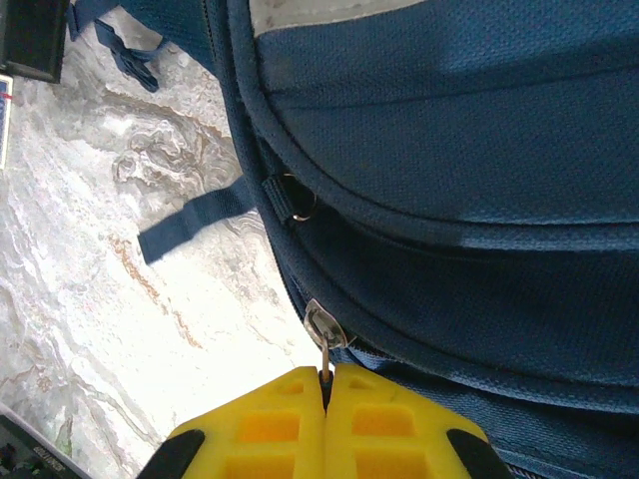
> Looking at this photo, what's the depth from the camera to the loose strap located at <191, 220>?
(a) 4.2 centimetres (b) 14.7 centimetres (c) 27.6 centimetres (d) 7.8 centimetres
(c) 27.6 centimetres
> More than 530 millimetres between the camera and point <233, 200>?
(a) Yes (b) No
(b) No
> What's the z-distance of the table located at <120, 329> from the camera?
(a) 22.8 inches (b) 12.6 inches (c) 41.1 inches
(b) 12.6 inches
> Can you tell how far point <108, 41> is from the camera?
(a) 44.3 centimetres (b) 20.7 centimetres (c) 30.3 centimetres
(c) 30.3 centimetres
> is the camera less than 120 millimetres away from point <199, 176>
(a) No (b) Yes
(a) No
